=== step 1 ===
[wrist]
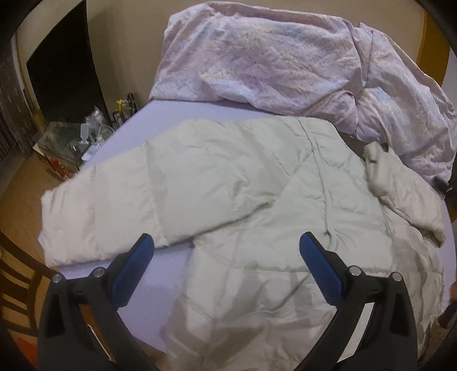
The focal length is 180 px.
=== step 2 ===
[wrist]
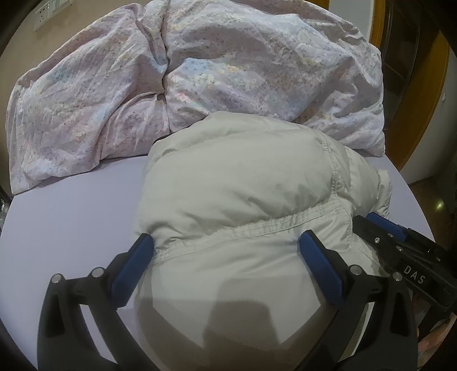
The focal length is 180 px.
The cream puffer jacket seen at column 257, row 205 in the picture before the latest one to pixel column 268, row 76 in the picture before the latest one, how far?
About 323 mm.
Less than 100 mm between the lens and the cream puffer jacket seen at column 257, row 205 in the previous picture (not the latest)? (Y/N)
N.
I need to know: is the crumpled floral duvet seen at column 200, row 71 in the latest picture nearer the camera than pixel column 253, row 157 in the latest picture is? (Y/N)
N.
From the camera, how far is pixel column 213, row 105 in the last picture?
The camera is 272 mm from pixel column 213, row 105 in the last picture.
